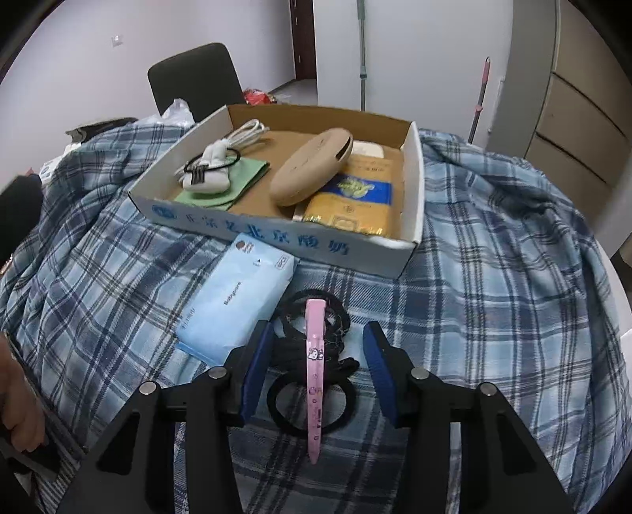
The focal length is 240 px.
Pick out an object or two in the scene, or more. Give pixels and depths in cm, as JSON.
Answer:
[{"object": "cardboard box", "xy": [415, 190], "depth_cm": 16.0}, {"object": "tan pouch", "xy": [312, 170], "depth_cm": 15.1}, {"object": "plaid cloth", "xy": [494, 277], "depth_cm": 15.1}, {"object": "blue tissue pack", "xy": [237, 301], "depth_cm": 12.0}, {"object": "green cloth", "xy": [245, 176], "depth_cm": 21.0}, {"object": "pink hair clip", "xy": [315, 380], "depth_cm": 9.2}]

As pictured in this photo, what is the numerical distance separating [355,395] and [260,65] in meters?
3.34

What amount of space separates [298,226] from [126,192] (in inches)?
10.44

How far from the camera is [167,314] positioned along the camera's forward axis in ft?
0.47

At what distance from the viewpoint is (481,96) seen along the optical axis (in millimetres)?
575

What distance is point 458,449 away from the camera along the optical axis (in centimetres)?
8.6

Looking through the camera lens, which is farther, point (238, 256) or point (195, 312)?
point (238, 256)

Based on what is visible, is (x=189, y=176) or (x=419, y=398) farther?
(x=189, y=176)

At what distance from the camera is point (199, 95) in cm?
72.3

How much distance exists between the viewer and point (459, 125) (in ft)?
3.04

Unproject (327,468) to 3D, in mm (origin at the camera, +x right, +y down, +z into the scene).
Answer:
(6, 104, 91)

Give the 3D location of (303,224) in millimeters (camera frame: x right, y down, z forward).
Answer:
(-6, -22, 135)

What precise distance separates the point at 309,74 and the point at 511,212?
405.9cm

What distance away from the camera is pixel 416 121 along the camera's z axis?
1016mm

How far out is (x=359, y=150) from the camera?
0.743 feet

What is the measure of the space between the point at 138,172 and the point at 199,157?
107 mm

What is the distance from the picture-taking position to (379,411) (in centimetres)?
10.8

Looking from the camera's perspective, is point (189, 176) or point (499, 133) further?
point (499, 133)
